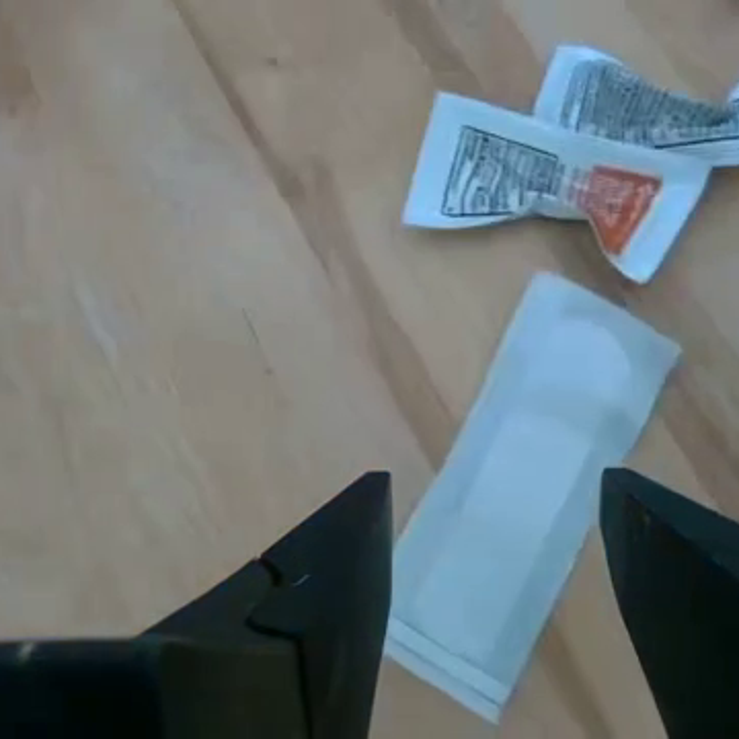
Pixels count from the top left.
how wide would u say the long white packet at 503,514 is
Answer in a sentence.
To grasp the long white packet at 503,514, the gripper must open about 3.3 centimetres.
